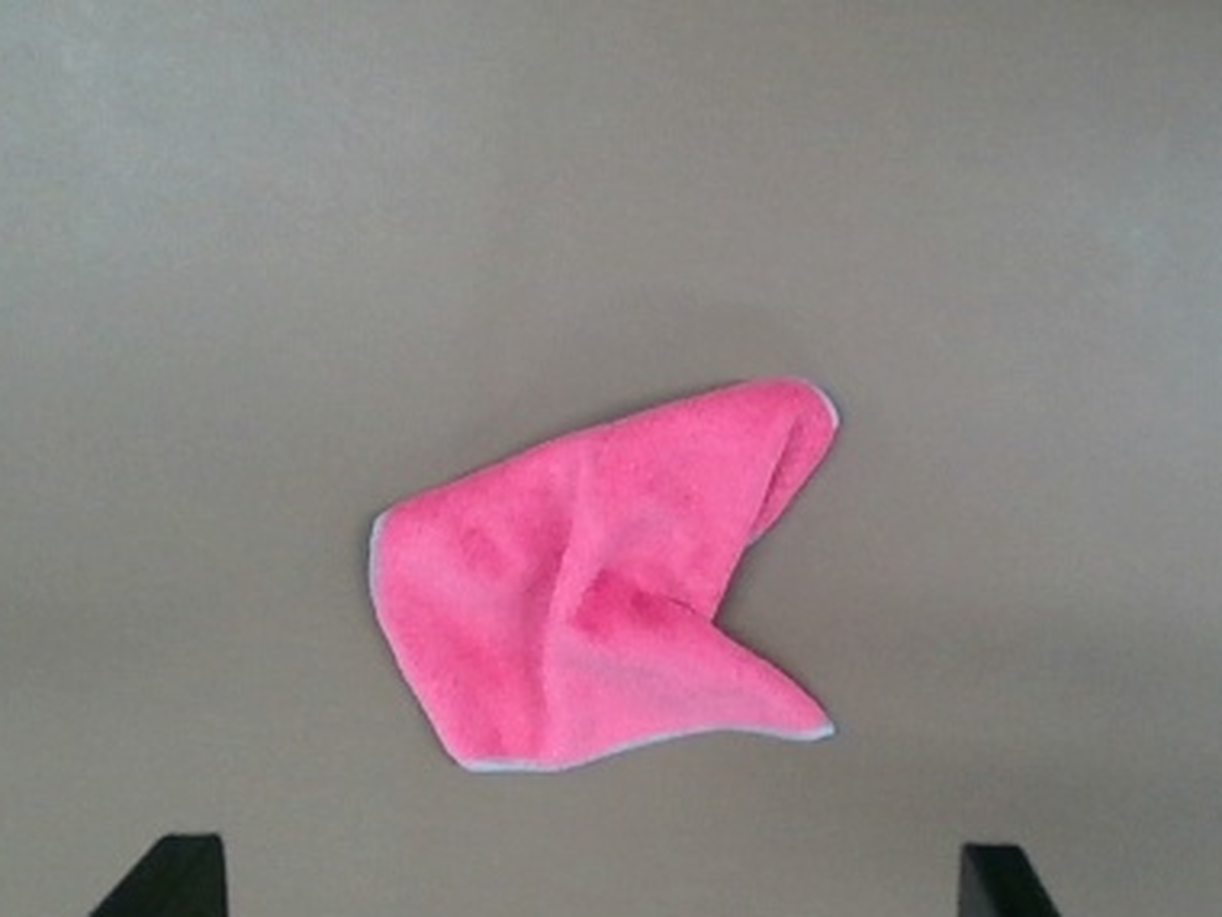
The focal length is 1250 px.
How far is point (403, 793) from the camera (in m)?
0.584
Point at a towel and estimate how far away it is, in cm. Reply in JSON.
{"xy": [545, 587], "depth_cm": 56.9}
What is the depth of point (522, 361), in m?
0.567
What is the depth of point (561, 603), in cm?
56.0
